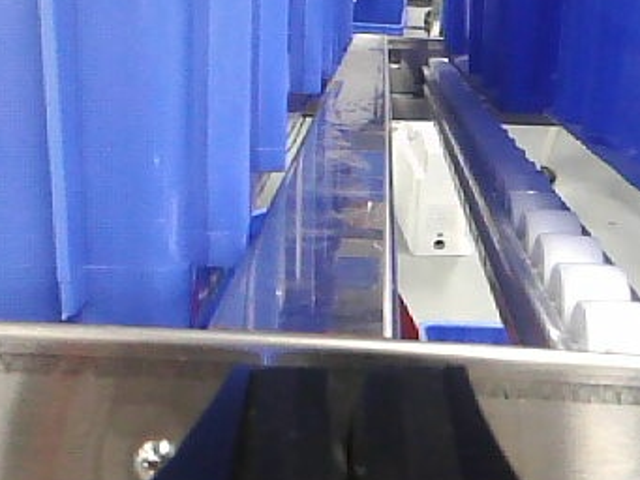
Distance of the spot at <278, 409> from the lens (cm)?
9.9 cm

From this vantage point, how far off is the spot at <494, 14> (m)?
0.690 m

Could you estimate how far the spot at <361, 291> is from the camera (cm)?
24.6 cm

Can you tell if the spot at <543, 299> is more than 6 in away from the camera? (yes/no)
Yes

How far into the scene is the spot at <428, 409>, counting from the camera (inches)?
3.8 in

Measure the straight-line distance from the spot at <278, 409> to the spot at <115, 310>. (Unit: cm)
14.9 cm

